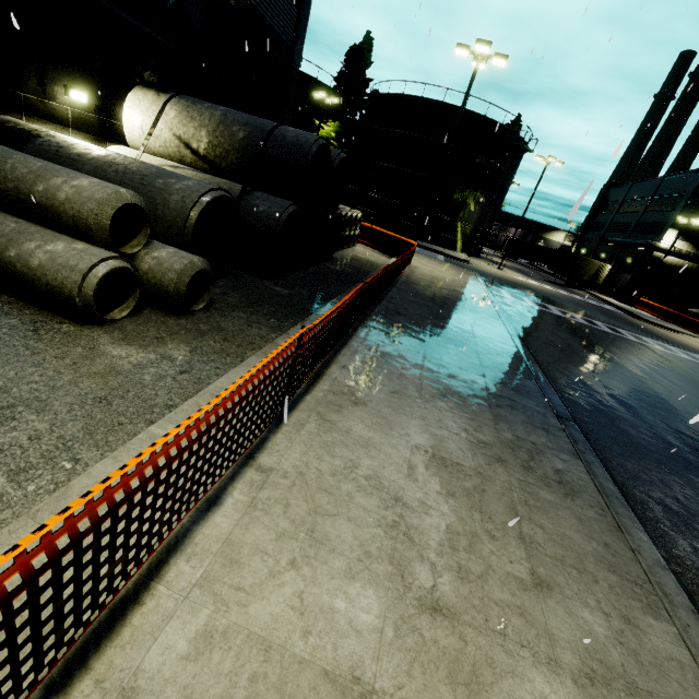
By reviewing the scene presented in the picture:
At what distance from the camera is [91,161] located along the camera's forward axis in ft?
23.0

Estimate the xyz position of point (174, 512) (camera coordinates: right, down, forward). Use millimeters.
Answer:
(-1163, 1083, 2318)

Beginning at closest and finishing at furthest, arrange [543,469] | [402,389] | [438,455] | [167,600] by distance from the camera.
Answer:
1. [167,600]
2. [438,455]
3. [543,469]
4. [402,389]

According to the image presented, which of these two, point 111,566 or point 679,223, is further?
point 679,223

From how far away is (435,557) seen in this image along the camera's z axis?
296 centimetres

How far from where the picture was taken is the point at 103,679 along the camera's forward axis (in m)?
1.77

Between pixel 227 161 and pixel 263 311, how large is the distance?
5117mm

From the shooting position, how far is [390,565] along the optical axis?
9.11 ft

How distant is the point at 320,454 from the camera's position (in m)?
3.67

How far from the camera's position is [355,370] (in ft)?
18.5

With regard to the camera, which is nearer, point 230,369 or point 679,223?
point 230,369

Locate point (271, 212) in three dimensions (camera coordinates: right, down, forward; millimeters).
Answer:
(-1969, -3456, 8812)

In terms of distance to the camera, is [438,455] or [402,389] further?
[402,389]

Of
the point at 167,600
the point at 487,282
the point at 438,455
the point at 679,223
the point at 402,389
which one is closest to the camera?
the point at 167,600

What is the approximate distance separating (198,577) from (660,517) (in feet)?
19.7

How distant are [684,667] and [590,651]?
0.83 m

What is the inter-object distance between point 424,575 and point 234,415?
196cm

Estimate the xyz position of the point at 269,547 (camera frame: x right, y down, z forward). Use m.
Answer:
(-0.60, 1.49, 2.62)

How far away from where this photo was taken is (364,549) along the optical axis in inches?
111

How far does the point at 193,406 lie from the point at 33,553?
2.48m

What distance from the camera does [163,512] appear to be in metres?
2.16

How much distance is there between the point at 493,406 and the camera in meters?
5.89

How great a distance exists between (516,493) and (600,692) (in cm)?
180
